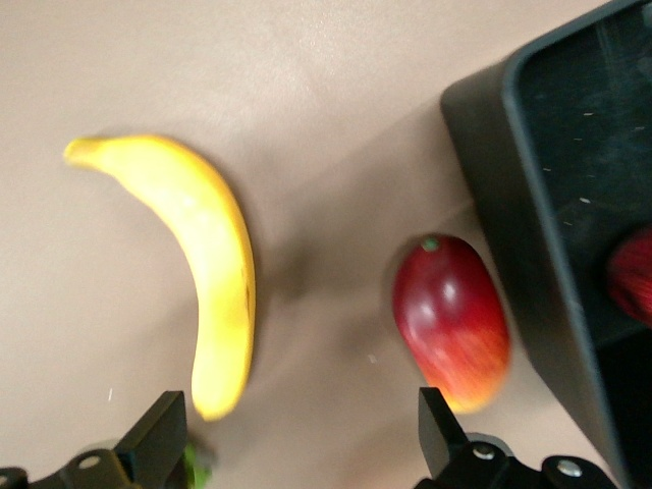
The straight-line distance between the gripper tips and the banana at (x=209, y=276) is 9.2 cm.
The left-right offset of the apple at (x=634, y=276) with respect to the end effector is 19.4 cm right.
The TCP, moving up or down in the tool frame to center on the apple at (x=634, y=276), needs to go 3.9 cm up.
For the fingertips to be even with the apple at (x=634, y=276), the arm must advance 7.6 cm.
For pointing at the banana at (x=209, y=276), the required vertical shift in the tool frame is up.
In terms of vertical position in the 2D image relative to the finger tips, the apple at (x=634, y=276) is further up.
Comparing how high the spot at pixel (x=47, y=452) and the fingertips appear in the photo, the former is lower.
